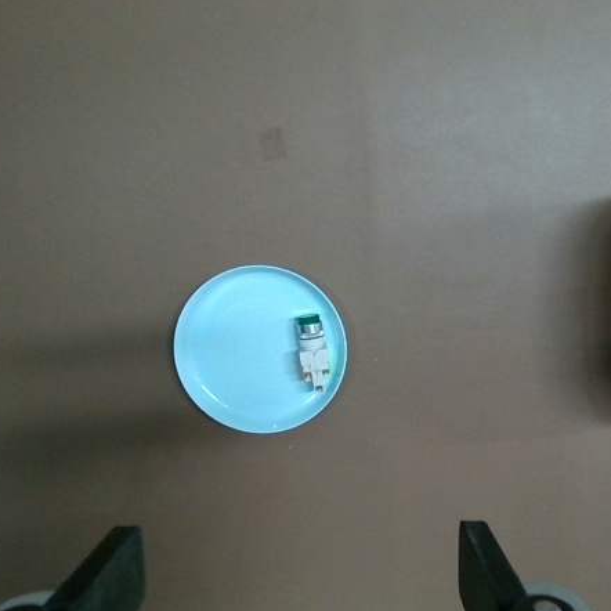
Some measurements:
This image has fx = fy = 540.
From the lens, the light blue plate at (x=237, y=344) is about 59 cm away.
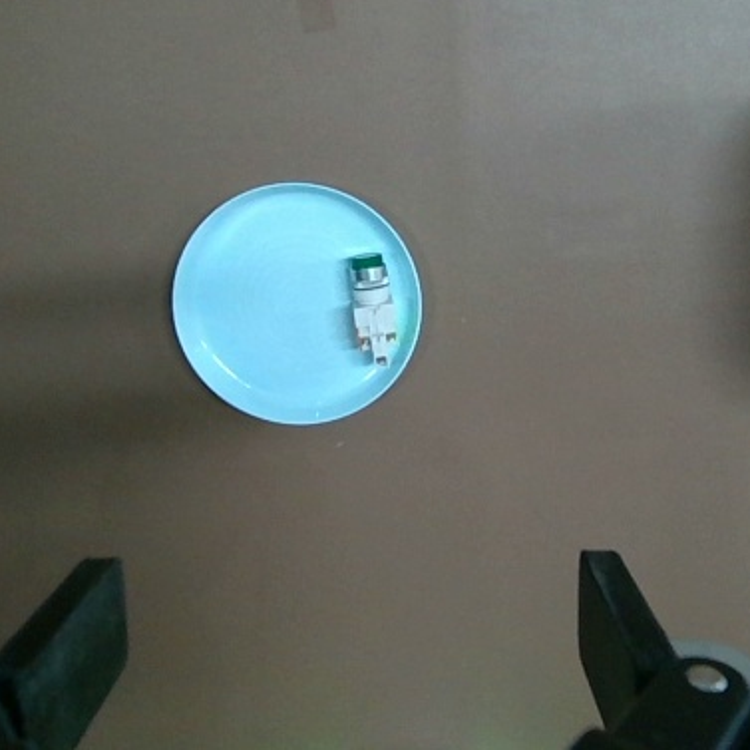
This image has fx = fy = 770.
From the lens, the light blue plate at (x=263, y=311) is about 59 cm away.
